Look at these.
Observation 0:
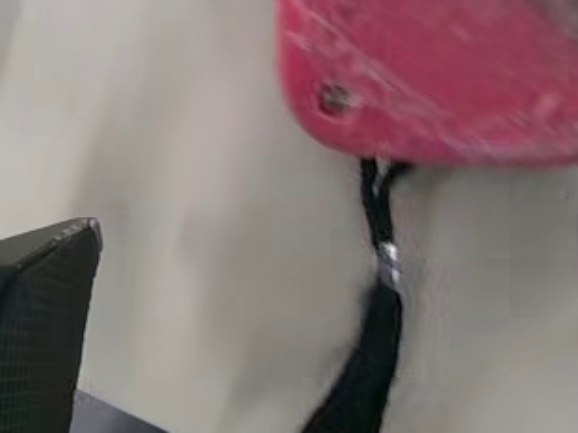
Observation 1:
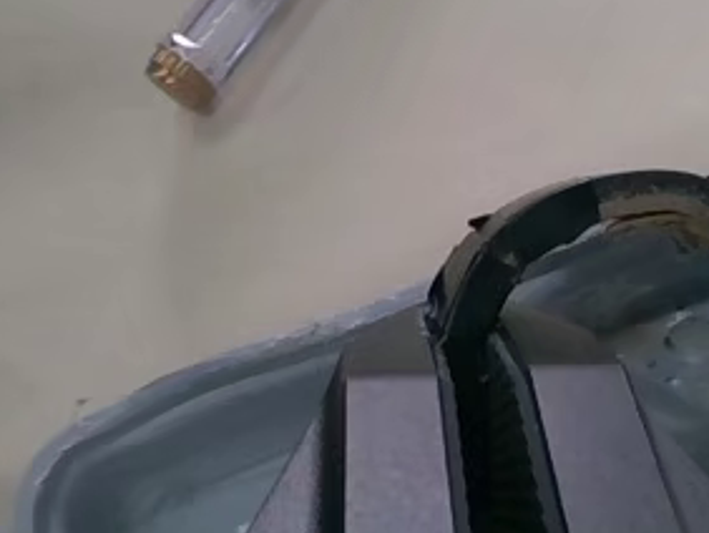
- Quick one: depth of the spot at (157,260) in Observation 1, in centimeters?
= 18.6
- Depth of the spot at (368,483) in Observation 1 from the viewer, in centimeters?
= 7.0
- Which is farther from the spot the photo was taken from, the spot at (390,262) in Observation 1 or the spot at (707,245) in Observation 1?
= spot at (390,262) in Observation 1
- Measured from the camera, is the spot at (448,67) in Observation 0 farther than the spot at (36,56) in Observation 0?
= Nope
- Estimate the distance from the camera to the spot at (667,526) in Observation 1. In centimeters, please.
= 6.6
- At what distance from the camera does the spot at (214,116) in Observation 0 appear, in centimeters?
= 11.3
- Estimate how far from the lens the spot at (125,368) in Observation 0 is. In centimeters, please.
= 13.0
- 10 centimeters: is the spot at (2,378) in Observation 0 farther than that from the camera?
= Nope
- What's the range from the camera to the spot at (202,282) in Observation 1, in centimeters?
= 18.1
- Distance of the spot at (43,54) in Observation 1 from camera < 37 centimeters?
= Yep
